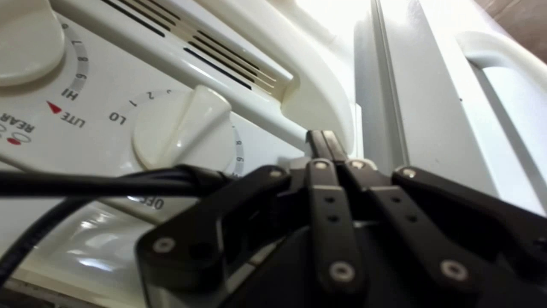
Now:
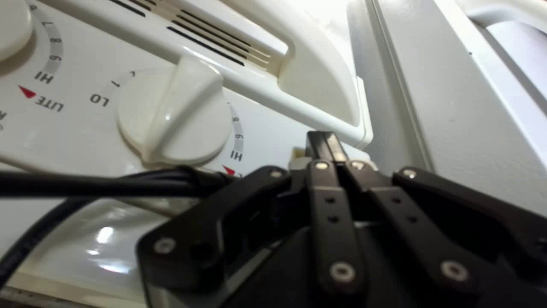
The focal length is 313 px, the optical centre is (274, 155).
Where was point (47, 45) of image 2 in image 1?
[74, 63]
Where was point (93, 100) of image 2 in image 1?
[112, 118]
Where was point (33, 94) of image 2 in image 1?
[59, 110]
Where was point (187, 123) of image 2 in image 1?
[196, 147]
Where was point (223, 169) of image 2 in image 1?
hidden
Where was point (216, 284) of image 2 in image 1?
on the gripper
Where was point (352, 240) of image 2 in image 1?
on the gripper
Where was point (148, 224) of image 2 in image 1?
hidden
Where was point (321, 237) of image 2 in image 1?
on the gripper
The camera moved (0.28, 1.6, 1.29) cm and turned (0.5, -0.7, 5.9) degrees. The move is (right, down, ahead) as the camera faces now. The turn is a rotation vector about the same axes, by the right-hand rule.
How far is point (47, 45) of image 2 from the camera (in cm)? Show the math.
In image 1: (74, 63)
Lens distortion: small
Without the rotation = (74, 63) rotated by (-0.5, 0.7, -5.9) degrees = (72, 87)
Disparity in y = 87 - 45 = 42 px
Pixels from centre = 87 - 155 = -68 px
Depth = (focal length * move down - pixels from centre * move ahead) / disparity = (313 * 1.6 - (-68) * 1.29) / 42 = (500.8 - (-87.72)) / 42 = 588.52 / 42 = 14.0 cm
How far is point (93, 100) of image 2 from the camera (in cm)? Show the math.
In image 1: (112, 118)
Lens distortion: small
Without the rotation = (112, 118) rotated by (-0.5, 0.7, -5.9) degrees = (114, 138)
Disparity in y = 138 - 100 = 38 px
Pixels from centre = 138 - 155 = -17 px
Depth = (focal length * move down - pixels from centre * move ahead) / disparity = (313 * 1.6 - (-17) * 1.29) / 38 = (500.8 - (-21.93)) / 38 = 522.73 / 38 = 13.8 cm
